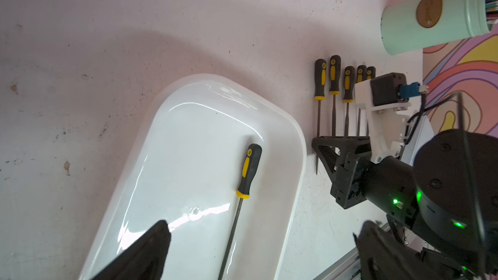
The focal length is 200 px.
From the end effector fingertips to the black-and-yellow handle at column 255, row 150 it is 141 mm.
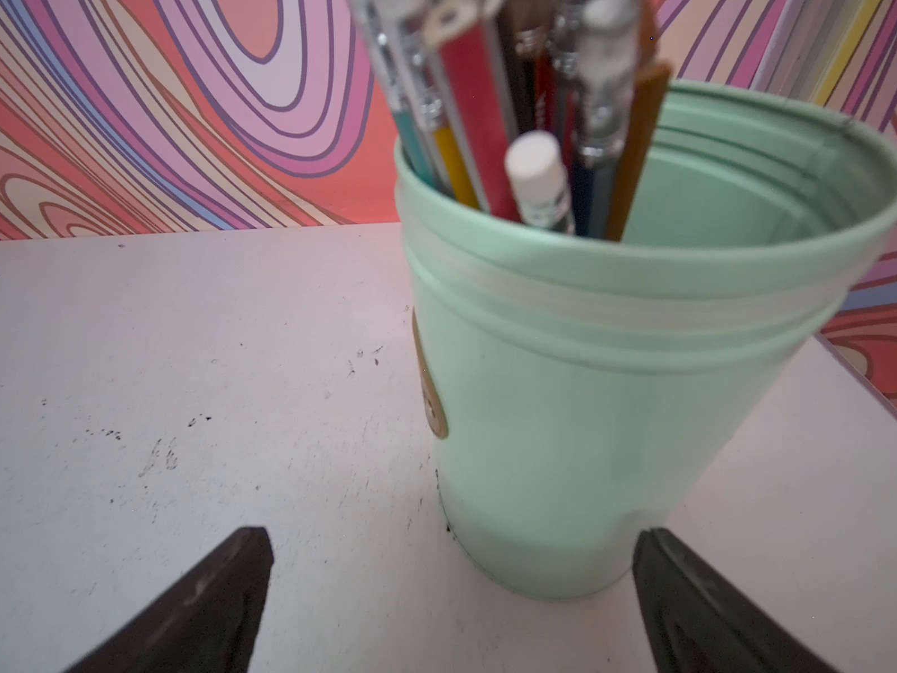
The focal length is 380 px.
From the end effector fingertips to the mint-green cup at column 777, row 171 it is 128 mm.
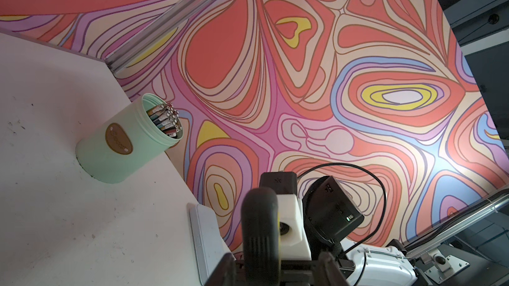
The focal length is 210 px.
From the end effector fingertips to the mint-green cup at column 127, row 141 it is 388 mm.
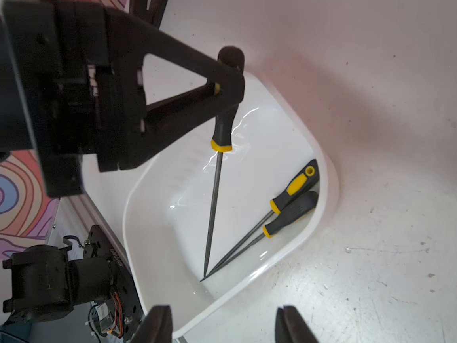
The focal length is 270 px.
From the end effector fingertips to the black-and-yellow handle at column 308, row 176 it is 168 mm.
